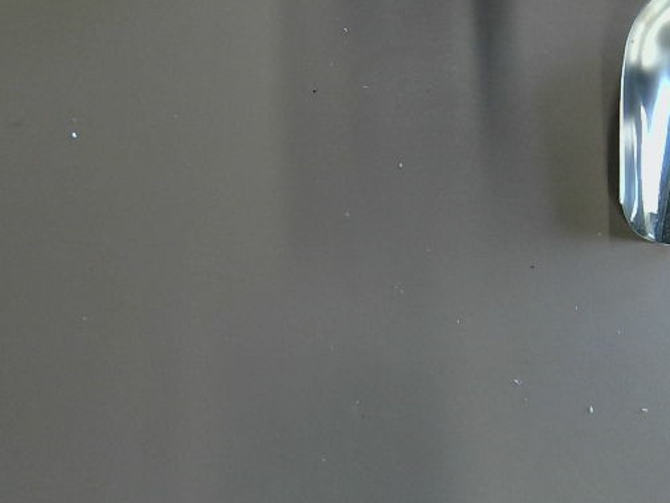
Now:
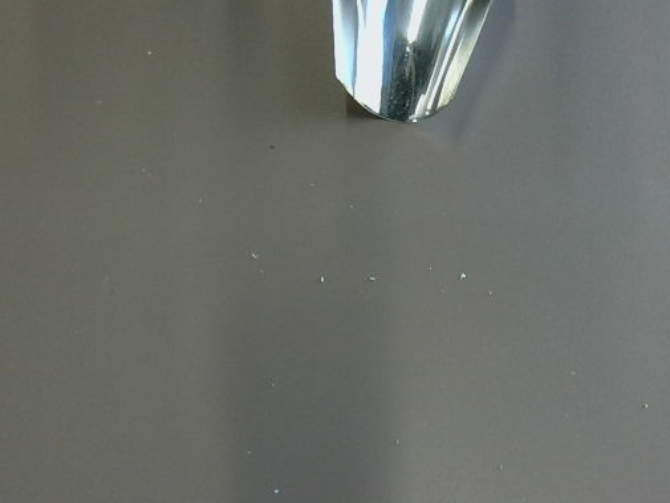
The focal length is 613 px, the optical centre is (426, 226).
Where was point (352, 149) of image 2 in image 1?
[617, 272]
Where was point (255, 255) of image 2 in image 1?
[517, 381]
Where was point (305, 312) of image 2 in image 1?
[574, 444]
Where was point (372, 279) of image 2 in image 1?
[644, 410]
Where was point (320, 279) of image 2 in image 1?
[589, 409]
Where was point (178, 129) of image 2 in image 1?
[432, 245]
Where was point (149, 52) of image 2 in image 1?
[399, 164]
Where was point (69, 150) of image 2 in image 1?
[315, 263]
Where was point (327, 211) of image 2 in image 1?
[593, 336]
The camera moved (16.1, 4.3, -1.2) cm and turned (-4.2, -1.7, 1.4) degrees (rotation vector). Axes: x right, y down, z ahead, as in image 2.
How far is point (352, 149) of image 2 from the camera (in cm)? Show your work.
In image 1: (617, 272)
Lens distortion: small
With the camera's turn undone = (617, 272) rotated by (4.2, 1.7, -1.4) degrees = (637, 222)
Parallax in x = 637 − 352 = 285 px
Pixels from centre = 637 − 426 = 211 px
Depth = (focal length × move right − pixels from centre × move ahead) ÷ parallax = (613 × 16.1 − 211 × (-1.2)) ÷ 285 = (9869.3 − (-253.2)) ÷ 285 = 10122.5 ÷ 285 = 35.5 cm
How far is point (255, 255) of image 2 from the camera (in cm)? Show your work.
In image 1: (517, 381)
Lens distortion: small
With the camera's turn undone = (517, 381) rotated by (4.2, 1.7, -1.4) degrees = (537, 332)
Parallax in x = 537 − 255 = 282 px
Pixels from centre = 537 − 426 = 111 px
Depth = (focal length × move right − pixels from centre × move ahead) ÷ parallax = (613 × 16.1 − 111 × (-1.2)) ÷ 282 = (9869.3 − (-133.2)) ÷ 282 = 10002.5 ÷ 282 = 35.5 cm
